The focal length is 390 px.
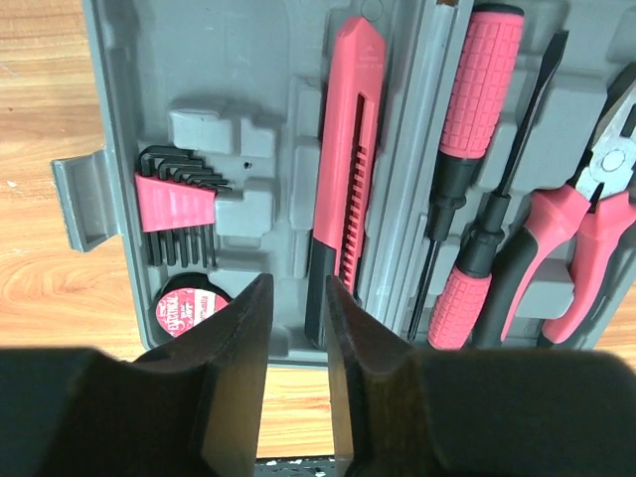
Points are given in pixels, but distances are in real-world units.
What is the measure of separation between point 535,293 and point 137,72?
0.218 metres

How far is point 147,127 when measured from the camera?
0.556 ft

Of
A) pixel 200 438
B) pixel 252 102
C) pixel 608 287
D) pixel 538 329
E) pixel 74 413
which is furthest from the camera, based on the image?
pixel 538 329

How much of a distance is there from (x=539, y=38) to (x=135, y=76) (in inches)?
6.43

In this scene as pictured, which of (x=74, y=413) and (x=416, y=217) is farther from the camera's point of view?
(x=416, y=217)

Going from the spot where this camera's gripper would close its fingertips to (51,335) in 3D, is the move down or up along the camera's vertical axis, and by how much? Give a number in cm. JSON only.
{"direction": "down", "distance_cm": 4.2}

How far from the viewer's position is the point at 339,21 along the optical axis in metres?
0.153

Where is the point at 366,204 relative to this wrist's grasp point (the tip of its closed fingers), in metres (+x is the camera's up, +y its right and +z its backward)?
(0.034, 0.030, -0.031)

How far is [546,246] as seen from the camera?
0.182 metres

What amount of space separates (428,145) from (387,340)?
0.329 feet

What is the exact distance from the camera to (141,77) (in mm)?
161

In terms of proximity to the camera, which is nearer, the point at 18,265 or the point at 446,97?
the point at 446,97

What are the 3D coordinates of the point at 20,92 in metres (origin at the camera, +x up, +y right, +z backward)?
(0.063, -0.130, -0.168)

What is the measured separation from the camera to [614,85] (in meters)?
0.158

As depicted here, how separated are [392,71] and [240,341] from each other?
124mm

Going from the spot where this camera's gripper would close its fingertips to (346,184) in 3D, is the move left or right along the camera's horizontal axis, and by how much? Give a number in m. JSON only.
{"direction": "right", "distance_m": 0.020}

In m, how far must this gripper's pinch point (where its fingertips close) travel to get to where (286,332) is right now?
0.084

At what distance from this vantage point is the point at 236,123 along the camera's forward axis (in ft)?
0.519

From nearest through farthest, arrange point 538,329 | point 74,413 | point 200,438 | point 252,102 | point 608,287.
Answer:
point 74,413
point 200,438
point 252,102
point 608,287
point 538,329

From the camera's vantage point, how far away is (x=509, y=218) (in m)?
0.185

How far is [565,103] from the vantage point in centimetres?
15.5

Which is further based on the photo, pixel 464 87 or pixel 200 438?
pixel 464 87

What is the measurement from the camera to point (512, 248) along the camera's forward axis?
0.191m

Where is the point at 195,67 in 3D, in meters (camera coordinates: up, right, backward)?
(0.071, -0.050, -0.161)

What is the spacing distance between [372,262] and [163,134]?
0.376 feet

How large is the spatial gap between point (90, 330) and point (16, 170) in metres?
0.103

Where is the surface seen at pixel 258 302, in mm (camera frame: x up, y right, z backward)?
(-21, -18, -122)
